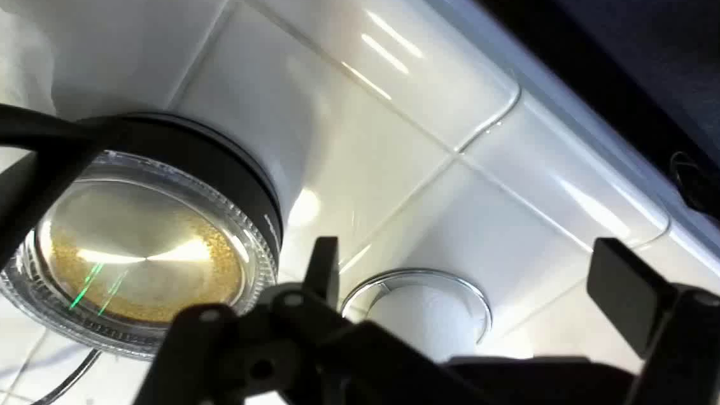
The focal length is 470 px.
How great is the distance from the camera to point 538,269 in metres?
0.343

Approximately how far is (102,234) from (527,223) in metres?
0.266

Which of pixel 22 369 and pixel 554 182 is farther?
pixel 22 369

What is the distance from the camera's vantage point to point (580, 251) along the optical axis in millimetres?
331

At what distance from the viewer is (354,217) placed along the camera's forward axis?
1.061ft

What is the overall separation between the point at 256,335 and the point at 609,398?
0.247 feet

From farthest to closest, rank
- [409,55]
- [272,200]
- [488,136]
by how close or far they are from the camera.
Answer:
[272,200]
[488,136]
[409,55]

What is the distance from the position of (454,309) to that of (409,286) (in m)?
0.039

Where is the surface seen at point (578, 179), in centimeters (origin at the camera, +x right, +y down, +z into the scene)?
(14.0, -1.5, 29.6)

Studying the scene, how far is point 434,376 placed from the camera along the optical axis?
0.266 ft

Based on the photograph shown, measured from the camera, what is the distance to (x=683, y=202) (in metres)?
0.342

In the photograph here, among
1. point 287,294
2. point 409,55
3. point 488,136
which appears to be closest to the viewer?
point 287,294

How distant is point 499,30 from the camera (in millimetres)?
269

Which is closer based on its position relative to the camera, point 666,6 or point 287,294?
point 287,294

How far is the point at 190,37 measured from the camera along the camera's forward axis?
0.850 ft

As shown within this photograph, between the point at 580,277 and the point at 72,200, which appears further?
the point at 580,277

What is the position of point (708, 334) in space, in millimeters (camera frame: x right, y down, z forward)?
(70, 27, 92)

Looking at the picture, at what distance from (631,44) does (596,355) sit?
0.368 m

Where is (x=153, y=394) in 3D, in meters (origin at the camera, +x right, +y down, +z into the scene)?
(-0.037, 0.034, 0.085)

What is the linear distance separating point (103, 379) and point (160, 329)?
19.7 cm

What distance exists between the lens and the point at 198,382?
0.287 ft

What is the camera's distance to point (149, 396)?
0.085 m

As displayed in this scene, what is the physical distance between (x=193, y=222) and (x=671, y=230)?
0.315 m
